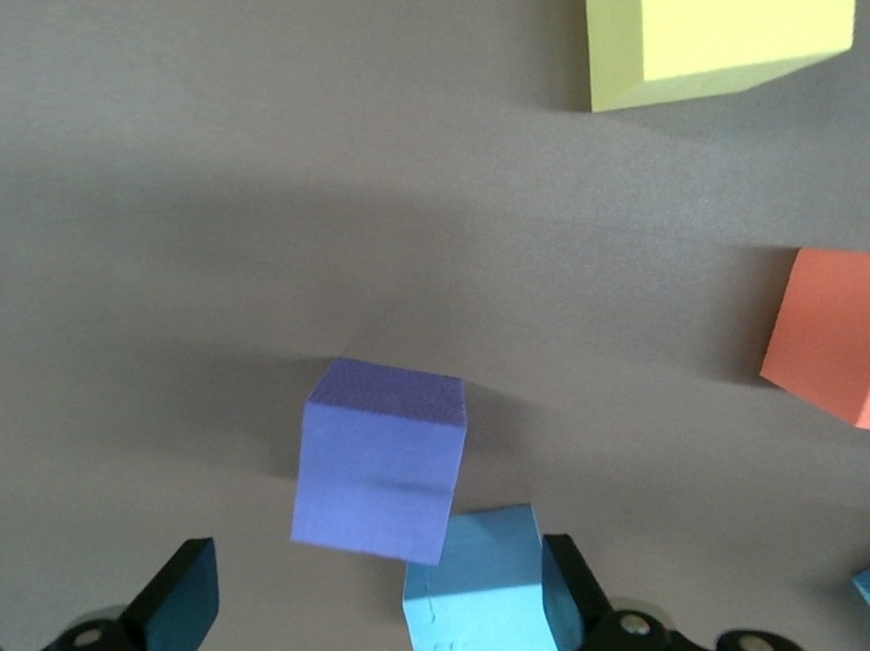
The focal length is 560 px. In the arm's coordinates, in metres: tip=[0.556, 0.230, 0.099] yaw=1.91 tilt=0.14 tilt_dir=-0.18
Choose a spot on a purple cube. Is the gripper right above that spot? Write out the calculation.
Purple cube: at (382, 461)
Going straight down, the gripper lands at: (394, 476)
Offset right in the image ≈ -0.004 m
Offset up in the image ≈ 0.006 m
Image right, in the arm's axes = (cos(yaw), sin(yaw)) = (cos(1.91), sin(1.91)) = (-0.333, 0.943)
Image up, in the arm's axes = (-sin(yaw), cos(yaw)) = (-0.943, -0.333)
Move = offset right · image right + offset up · image up = -0.004 · (-0.333, 0.943) + 0.006 · (-0.943, -0.333) = (-0.004, -0.006) m
Goal = tip + move = (0.556, 0.230) + (-0.004, -0.006) = (0.552, 0.224) m
Distance to move = √((-0.004)² + (-0.006)²) = 0.007 m
Lined up (within 0.02 m)? 0.007 < 0.02, so yes
